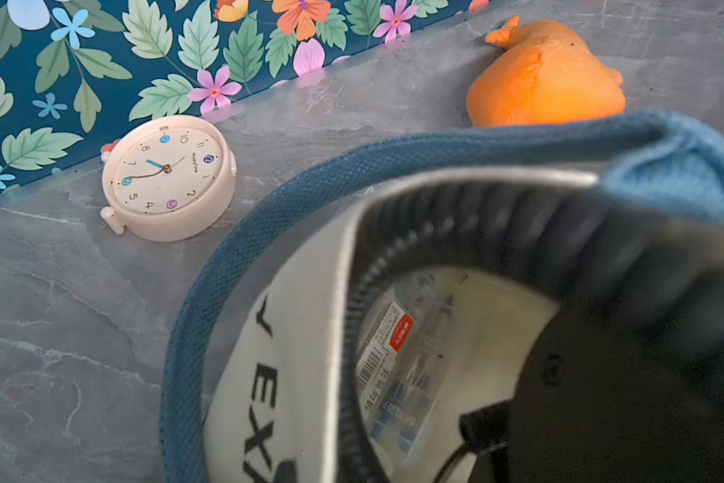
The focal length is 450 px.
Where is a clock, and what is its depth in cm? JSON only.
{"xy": [170, 165], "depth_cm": 45.4}
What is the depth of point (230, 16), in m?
0.48
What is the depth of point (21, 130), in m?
0.47
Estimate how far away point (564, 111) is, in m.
0.38
